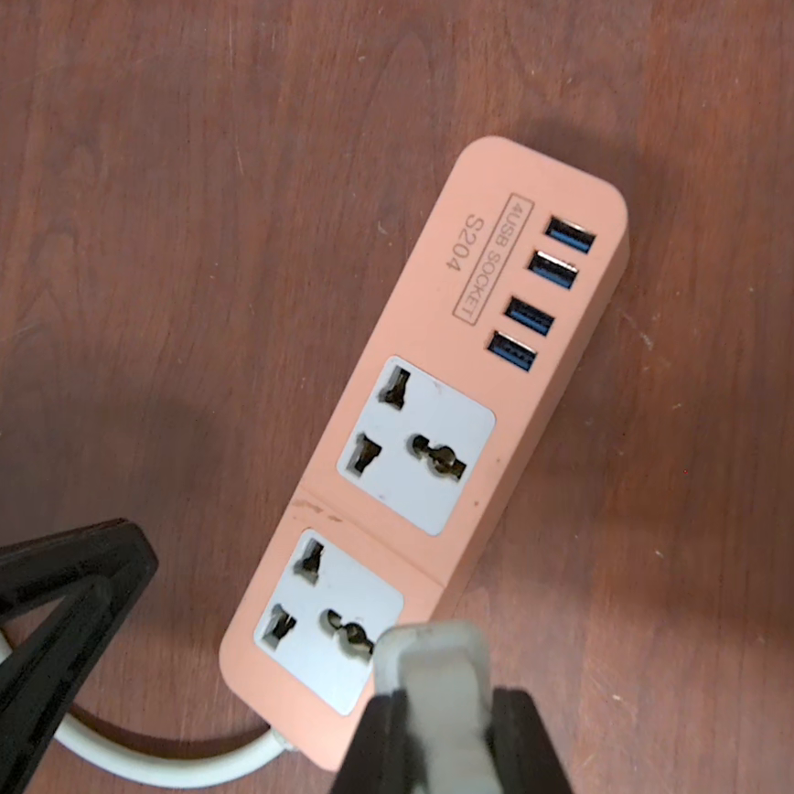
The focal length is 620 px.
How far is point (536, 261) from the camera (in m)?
0.158
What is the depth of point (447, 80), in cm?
21.0
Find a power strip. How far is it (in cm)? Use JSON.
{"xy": [467, 362], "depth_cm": 15.8}
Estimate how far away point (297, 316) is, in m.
0.212
